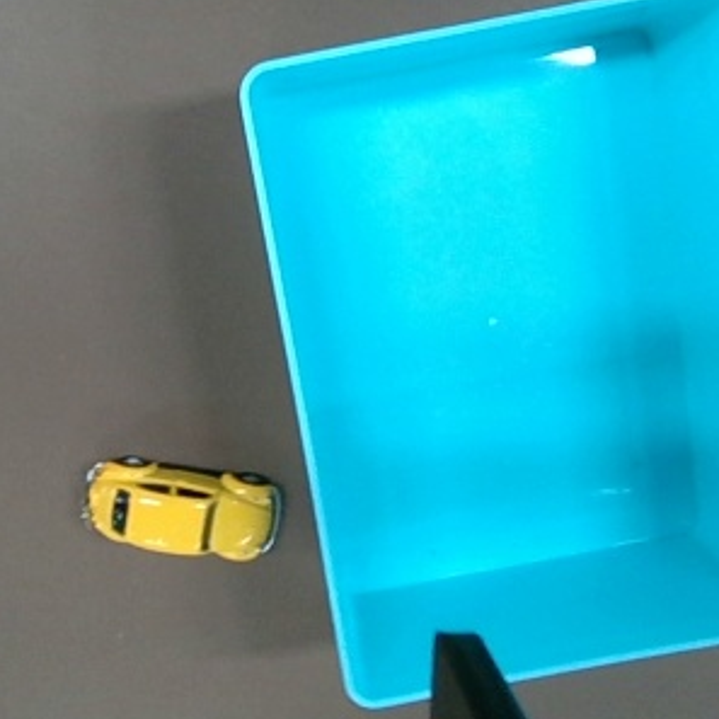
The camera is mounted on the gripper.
Which half of the picture (left or right) would you mask so that the yellow beetle car disappears? Return JSON.
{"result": "left"}
If x were measured rightward from the left edge, which of the yellow beetle car and the image centre would have the higher x, the centre or the object? Return JSON.
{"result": "the centre"}
